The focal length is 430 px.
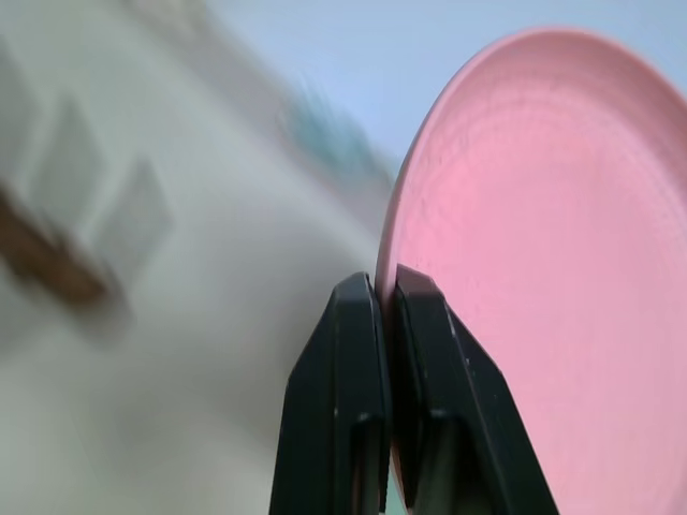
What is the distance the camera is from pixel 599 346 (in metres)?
0.146

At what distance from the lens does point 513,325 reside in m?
0.128

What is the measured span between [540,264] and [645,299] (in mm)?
61

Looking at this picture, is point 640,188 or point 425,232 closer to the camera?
point 425,232

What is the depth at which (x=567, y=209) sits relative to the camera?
0.152 metres

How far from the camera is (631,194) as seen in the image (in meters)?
0.174

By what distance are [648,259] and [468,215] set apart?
0.099 m

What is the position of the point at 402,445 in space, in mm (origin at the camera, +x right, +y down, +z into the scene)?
(10, 31, 68)

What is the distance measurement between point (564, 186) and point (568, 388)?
0.071m

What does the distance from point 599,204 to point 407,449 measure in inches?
5.56

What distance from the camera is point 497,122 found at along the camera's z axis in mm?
141

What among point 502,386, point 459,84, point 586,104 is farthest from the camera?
point 586,104

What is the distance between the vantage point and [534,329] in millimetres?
132

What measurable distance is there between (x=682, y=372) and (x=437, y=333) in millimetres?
154

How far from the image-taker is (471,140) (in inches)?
5.27

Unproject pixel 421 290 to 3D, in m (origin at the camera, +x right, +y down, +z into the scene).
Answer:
(0.016, 0.006, 0.080)

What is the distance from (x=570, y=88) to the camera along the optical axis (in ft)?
0.517

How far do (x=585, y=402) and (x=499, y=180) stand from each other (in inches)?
3.09

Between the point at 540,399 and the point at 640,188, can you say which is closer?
the point at 540,399

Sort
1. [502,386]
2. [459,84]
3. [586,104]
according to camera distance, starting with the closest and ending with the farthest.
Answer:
[502,386]
[459,84]
[586,104]

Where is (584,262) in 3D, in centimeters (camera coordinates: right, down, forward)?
(8.9, 0.2, 15.1)

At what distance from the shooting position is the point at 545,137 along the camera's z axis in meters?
0.152
